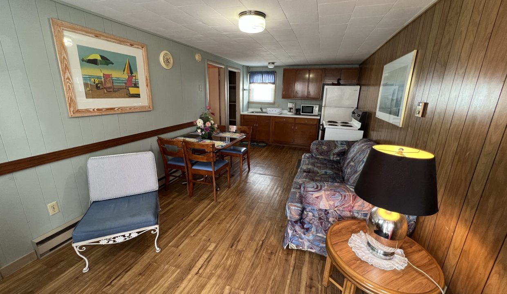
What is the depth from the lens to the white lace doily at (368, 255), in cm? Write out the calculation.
Opposite edges: (348, 239), (406, 266)
Actual size across the line of sight ≈ 36.7 cm
Size in pixels = sqrt((406 - 348)^2 + (266 - 239)^2) = 64 px
Focal length ≈ 200 px
Distance = focal length * actual size / size in pixels = 200 * 36.7 / 64 = 114.7 cm
